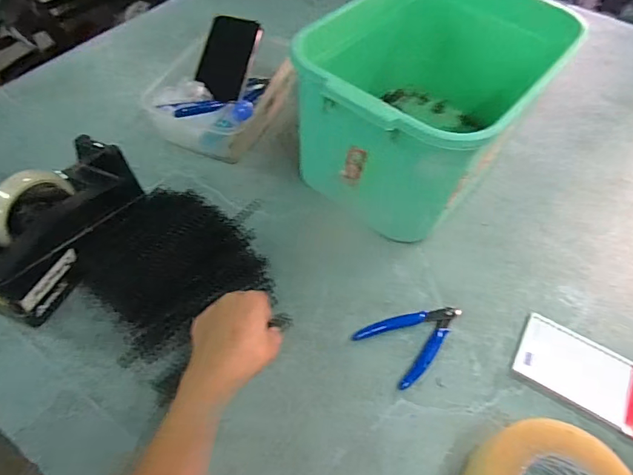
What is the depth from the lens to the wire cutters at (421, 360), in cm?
47.7
